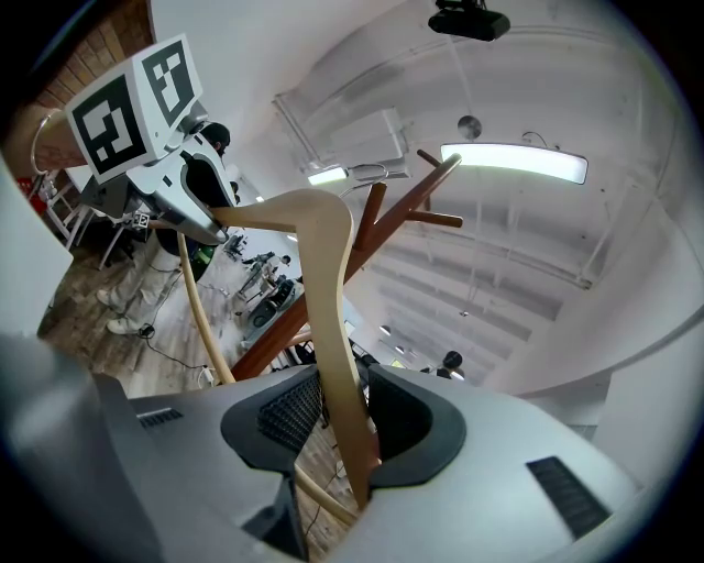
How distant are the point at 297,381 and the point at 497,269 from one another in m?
3.32

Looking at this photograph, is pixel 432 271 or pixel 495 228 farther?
pixel 432 271

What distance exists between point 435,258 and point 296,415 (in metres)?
3.67

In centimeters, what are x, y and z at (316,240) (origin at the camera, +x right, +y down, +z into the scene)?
(-2.4, -2.8, 11.0)

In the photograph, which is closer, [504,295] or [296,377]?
[296,377]

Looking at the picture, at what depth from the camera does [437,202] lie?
83.10 inches

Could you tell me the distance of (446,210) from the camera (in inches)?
82.46

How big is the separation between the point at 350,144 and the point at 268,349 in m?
2.07

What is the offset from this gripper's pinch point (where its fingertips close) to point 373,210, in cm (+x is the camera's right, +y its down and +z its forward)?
(3.1, -13.0, 6.6)

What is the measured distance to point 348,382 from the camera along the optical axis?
0.09m

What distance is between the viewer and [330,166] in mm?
2130

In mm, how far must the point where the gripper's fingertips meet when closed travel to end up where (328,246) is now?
76

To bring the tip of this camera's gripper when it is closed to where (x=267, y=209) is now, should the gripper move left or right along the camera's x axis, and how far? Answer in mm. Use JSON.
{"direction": "left", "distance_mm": 61}

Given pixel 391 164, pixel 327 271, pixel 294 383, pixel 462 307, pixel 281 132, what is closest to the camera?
pixel 294 383

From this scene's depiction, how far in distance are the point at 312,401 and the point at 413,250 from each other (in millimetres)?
3762

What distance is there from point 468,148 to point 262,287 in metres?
4.08

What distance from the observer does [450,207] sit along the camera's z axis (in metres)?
2.01

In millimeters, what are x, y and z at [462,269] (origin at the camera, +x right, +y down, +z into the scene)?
(2152, -208, 2872)

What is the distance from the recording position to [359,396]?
0.09m

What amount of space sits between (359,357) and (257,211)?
273.1cm

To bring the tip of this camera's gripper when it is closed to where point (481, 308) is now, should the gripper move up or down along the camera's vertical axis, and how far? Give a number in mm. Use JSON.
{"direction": "down", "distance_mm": 565}

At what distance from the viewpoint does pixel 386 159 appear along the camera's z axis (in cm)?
144.0

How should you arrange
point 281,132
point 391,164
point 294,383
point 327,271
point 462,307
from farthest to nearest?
point 462,307
point 281,132
point 391,164
point 327,271
point 294,383

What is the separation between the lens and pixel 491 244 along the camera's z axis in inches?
73.68

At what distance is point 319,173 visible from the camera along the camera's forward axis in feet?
7.75

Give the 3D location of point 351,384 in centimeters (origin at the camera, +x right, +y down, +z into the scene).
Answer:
(0.0, 6.2, 9.0)

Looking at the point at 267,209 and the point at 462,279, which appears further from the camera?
the point at 462,279
